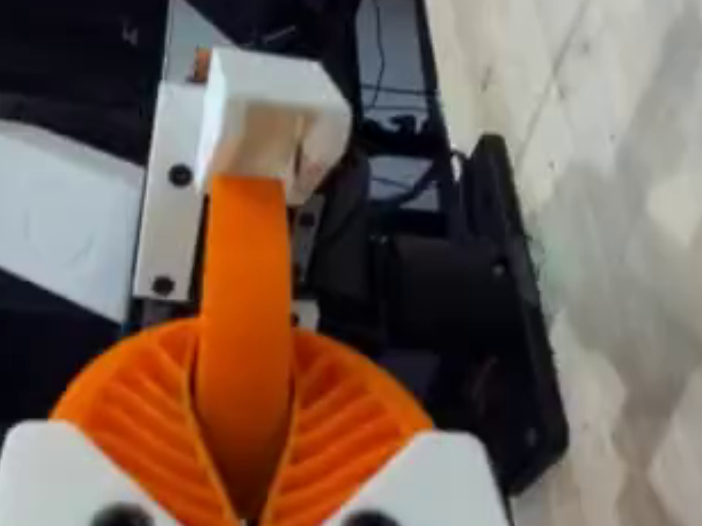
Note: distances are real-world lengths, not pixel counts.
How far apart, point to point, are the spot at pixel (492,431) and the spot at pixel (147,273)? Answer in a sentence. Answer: The spot at pixel (492,431) and the spot at pixel (147,273) sit about 0.24 metres from each other.
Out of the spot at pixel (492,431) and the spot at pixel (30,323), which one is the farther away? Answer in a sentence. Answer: Given the spot at pixel (492,431) and the spot at pixel (30,323), the farther one from the lens is the spot at pixel (30,323).
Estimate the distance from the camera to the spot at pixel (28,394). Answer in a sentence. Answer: The spot at pixel (28,394) lies at roughly 3.41 metres from the camera.
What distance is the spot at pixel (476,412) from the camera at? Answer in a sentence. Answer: The z-distance from the camera to the spot at pixel (476,412) is 0.47 metres.
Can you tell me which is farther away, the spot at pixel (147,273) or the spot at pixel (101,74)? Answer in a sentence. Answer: Of the spot at pixel (147,273) and the spot at pixel (101,74), the one sitting further away is the spot at pixel (101,74).
